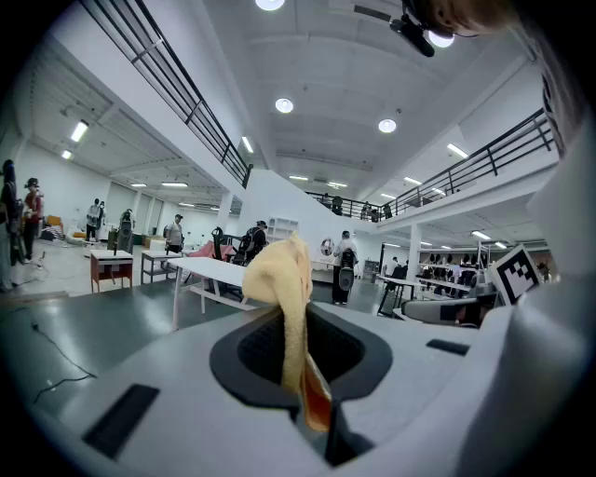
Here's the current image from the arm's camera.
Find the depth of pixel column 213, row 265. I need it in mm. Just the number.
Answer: 1246
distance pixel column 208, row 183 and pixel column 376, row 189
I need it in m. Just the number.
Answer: 8.225
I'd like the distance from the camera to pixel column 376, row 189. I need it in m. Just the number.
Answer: 7.268
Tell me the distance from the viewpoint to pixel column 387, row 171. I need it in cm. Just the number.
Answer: 579.5
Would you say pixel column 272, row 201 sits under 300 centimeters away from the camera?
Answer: no
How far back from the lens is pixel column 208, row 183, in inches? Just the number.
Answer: 150.9
